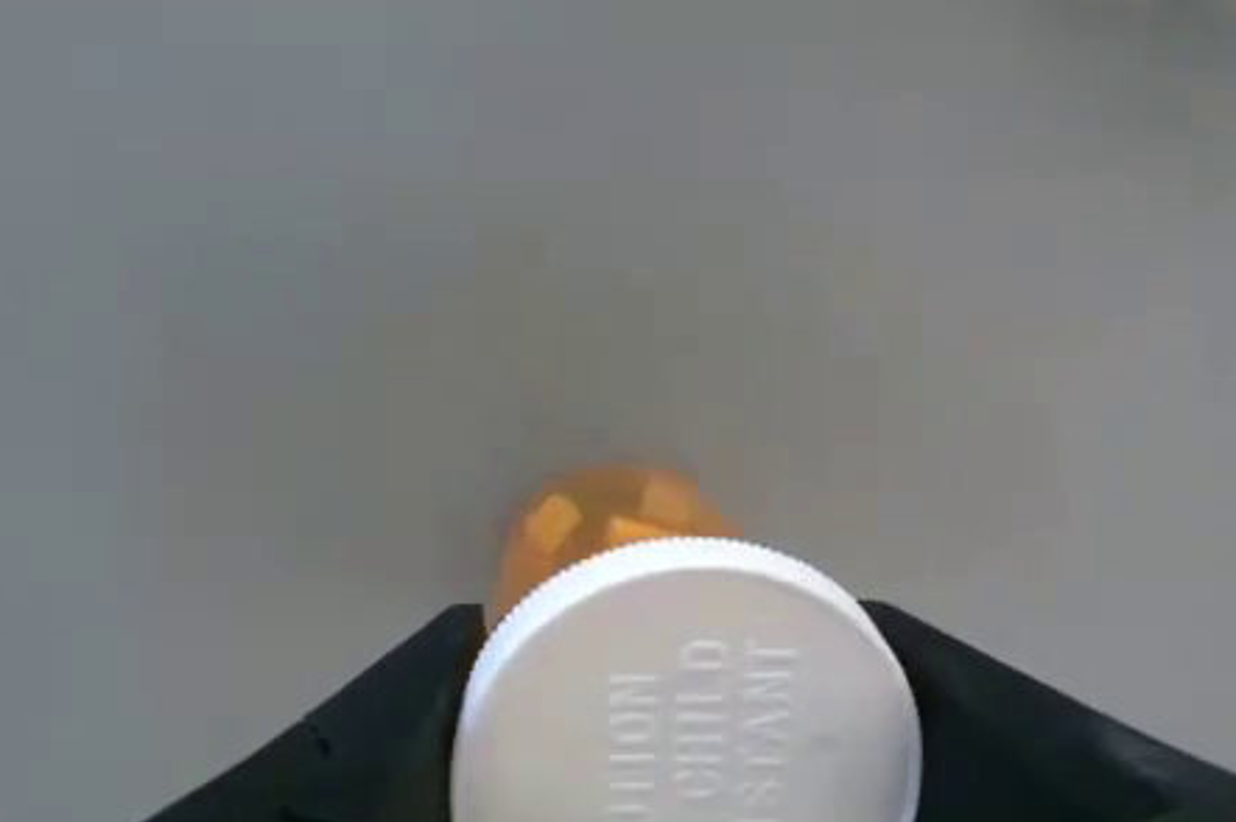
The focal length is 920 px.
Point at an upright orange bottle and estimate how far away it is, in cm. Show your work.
Position in the image: (686, 761)
Edges: (451, 768), (918, 768)
Span in the image = 918 - 451 = 467 px
True span ~ 4.1 cm
Depth = focal length * true span / span in the image = 920 * 4.1 / 467 = 8.1 cm
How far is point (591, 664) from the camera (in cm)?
7.7
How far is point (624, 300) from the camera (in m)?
0.14
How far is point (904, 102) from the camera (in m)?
0.13
